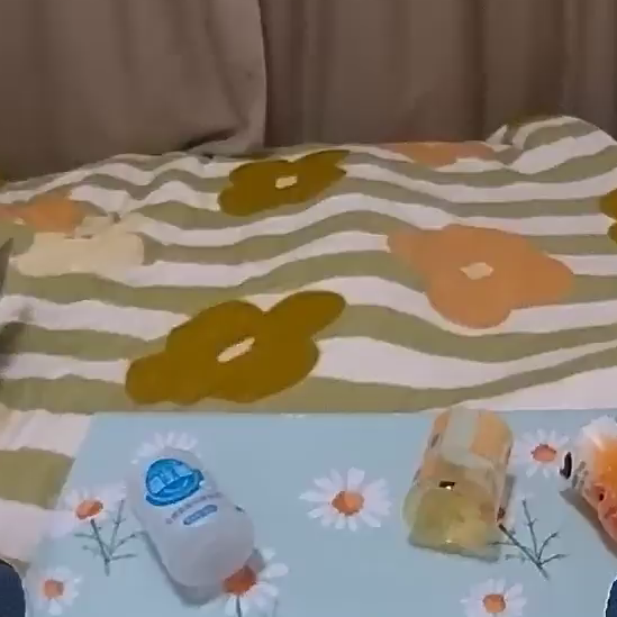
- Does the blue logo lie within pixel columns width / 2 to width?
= no
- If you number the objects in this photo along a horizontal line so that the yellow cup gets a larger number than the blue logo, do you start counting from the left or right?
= left
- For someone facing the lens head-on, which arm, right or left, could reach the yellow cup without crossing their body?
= left
